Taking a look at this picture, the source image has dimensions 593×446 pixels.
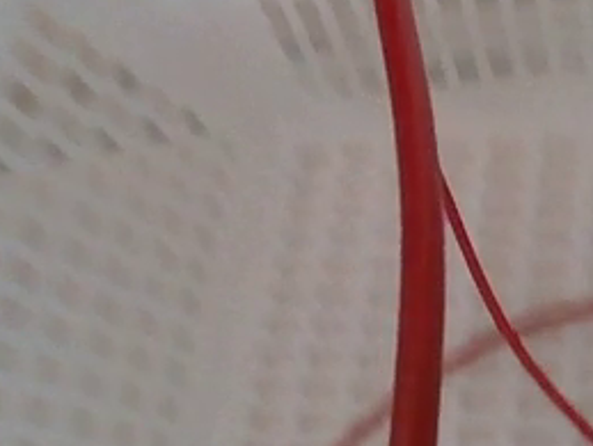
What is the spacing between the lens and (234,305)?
0.901 ft

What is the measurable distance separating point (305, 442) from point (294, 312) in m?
0.040

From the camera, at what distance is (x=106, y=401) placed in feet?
0.788

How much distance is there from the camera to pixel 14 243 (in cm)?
22.3

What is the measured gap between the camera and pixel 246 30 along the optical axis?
27.1 centimetres

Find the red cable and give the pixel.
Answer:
(406, 287)

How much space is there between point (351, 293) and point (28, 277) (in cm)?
9.0

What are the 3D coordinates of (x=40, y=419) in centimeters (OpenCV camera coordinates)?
(-6.2, 4.8, 22.5)

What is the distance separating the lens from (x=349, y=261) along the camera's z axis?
0.269 metres

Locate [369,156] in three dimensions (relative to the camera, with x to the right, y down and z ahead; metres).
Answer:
(0.023, -0.020, 0.281)

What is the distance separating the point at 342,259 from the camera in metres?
0.270

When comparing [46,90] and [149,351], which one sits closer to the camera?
[46,90]

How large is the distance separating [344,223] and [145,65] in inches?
2.91

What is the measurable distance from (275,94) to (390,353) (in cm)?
9.0

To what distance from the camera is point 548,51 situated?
9.89 inches

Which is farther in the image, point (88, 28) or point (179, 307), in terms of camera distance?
point (179, 307)

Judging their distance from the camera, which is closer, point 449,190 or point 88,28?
point 88,28

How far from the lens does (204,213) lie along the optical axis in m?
0.273
